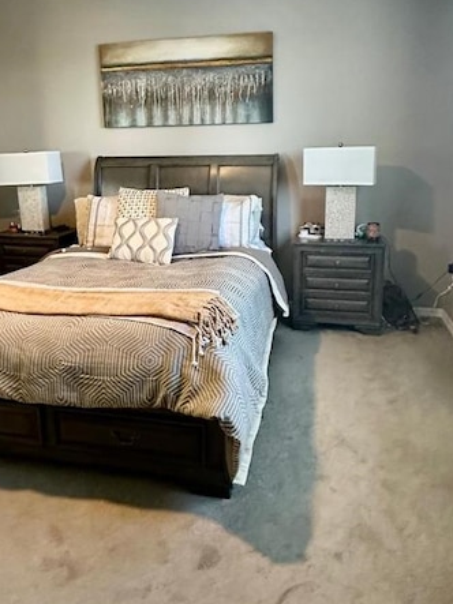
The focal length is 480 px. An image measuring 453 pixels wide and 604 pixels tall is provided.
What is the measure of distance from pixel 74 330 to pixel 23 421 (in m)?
0.48

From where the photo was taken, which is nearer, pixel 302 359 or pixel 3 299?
pixel 3 299

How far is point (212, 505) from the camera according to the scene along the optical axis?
202 centimetres

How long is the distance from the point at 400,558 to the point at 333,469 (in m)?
0.47

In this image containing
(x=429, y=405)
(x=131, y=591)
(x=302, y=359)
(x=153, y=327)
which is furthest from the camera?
(x=302, y=359)

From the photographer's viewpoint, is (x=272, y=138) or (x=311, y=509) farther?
(x=272, y=138)

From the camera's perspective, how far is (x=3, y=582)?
1696 mm

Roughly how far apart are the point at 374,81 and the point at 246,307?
2.33 meters

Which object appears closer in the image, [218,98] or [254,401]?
[254,401]

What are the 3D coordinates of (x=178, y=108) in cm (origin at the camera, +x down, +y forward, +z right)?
(-165, 379, -41)

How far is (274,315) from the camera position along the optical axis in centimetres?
323

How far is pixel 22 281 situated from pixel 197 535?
1.52 metres

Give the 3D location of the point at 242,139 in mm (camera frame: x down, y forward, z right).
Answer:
(-1368, 3786, 127)

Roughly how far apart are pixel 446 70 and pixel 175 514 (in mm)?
3433

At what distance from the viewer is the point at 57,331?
199 centimetres

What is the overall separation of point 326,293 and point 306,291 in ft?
0.49

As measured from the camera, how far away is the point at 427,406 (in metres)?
2.64

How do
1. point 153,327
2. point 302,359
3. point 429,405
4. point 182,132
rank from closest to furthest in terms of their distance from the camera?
point 153,327 → point 429,405 → point 302,359 → point 182,132

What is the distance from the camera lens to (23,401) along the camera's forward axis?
6.65ft

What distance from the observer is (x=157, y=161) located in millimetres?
3818

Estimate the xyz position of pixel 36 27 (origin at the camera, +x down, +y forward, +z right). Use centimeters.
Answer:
(-242, 383, -167)

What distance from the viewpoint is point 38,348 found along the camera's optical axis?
6.42 ft

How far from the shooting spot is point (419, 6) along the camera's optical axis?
326cm
